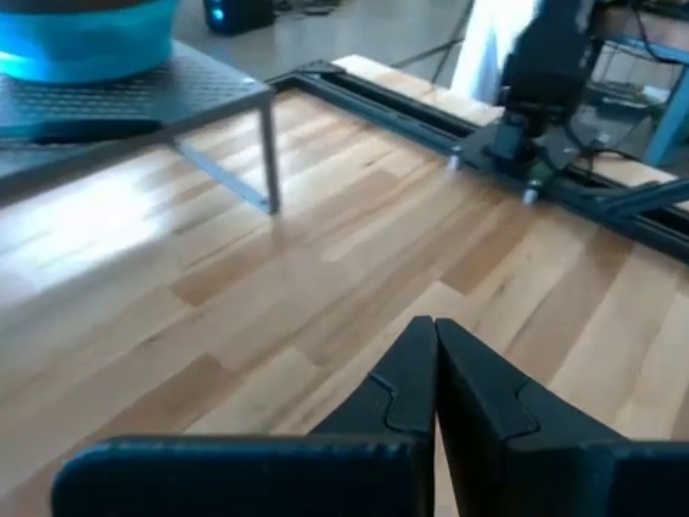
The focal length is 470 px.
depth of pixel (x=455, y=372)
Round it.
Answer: 8 cm
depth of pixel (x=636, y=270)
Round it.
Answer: 45 cm
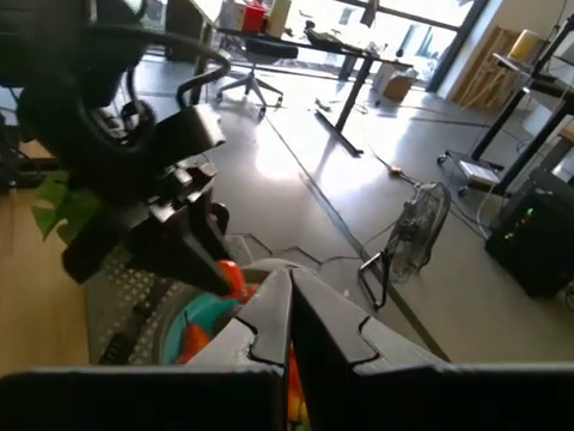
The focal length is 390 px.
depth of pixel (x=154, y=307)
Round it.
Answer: 42 cm
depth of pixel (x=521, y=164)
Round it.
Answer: 308 cm
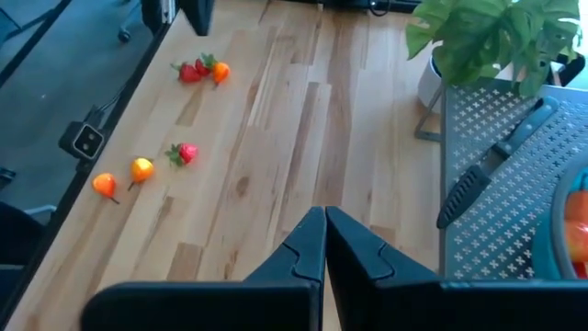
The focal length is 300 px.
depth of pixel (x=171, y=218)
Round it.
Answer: 44 cm
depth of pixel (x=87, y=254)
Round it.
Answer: 41 cm
